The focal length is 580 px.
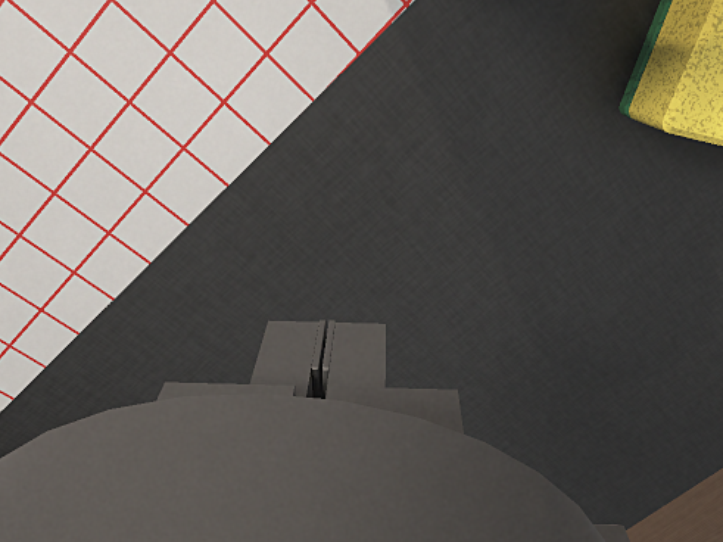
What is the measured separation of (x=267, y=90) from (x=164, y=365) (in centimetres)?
11.6

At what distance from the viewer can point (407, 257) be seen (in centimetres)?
22.5

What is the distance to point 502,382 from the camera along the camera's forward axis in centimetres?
25.5

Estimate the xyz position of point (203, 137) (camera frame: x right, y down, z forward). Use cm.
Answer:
(-5.3, -4.5, 20.1)

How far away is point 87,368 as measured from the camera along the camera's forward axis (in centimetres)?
23.4

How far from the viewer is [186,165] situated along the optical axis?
0.205 m

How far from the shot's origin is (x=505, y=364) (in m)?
0.251

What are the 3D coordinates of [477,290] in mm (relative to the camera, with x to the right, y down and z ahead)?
(47, 8, 234)

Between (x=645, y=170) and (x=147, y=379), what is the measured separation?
0.212 m

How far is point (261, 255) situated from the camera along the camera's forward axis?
22.0cm

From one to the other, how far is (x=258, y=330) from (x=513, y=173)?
0.116 meters

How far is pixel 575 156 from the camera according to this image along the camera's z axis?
0.214 m

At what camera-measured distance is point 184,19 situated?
0.186 metres

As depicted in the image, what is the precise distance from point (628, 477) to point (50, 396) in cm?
27.1

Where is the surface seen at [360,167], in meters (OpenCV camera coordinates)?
(0.000, -0.037, 0.209)

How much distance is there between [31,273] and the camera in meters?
0.216

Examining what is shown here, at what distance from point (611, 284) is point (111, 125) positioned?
198 mm
